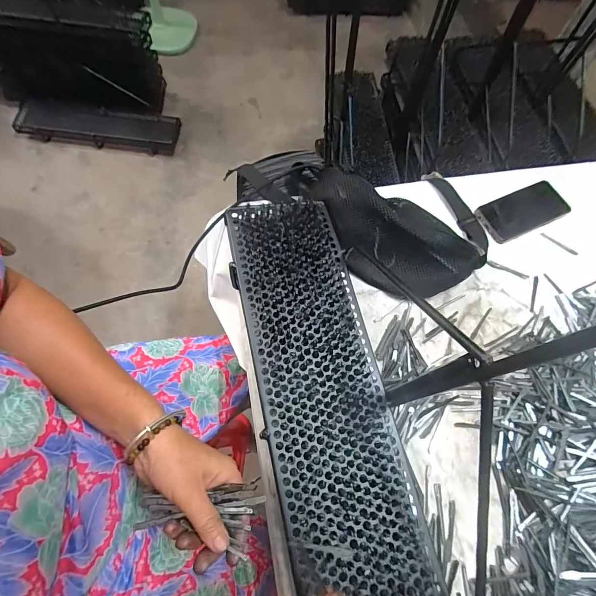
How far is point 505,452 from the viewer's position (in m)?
0.415

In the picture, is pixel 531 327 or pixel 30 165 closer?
pixel 531 327

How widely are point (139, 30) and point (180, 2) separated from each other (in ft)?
1.564

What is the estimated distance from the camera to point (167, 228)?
1.243 metres

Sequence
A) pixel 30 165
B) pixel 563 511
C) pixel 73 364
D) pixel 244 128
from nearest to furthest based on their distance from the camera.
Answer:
1. pixel 73 364
2. pixel 563 511
3. pixel 30 165
4. pixel 244 128

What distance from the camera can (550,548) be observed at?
1.184 ft

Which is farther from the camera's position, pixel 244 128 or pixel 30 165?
pixel 244 128

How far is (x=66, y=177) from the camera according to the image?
1.233m

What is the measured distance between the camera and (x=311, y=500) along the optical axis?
1.015 ft

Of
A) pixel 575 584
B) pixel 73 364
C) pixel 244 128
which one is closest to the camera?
pixel 73 364

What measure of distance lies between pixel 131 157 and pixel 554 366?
144.5 centimetres

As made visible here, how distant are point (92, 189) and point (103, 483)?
124.8 centimetres

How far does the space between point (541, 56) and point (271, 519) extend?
145.1cm

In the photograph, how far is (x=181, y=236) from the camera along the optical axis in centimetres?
122.1

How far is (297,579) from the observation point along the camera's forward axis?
0.278 metres

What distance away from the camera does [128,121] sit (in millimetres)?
1278

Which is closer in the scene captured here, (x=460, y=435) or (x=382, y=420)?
(x=382, y=420)

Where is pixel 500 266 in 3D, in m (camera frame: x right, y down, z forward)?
(0.331, -0.046, 0.546)

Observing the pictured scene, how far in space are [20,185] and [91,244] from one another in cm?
32.1

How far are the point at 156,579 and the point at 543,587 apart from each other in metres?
0.445

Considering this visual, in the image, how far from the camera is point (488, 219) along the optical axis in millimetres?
588

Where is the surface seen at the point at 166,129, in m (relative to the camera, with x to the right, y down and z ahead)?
(-0.489, -0.609, 1.280)

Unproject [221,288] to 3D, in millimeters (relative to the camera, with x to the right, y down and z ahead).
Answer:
(-125, -11, 534)
